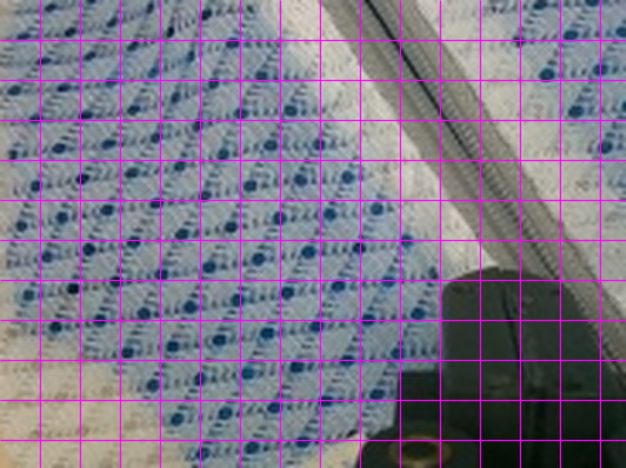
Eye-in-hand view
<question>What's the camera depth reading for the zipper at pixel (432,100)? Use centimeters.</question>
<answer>Approx. 12.7 cm.</answer>
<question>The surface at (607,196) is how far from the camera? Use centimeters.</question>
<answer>Approx. 11.3 cm.</answer>
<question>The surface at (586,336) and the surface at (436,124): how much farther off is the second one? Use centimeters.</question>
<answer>Approx. 4.4 cm.</answer>
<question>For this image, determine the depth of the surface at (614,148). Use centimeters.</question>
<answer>Approx. 11.5 cm.</answer>
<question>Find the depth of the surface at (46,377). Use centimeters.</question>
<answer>Approx. 13.3 cm.</answer>
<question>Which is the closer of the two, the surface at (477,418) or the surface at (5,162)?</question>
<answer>The surface at (477,418).</answer>
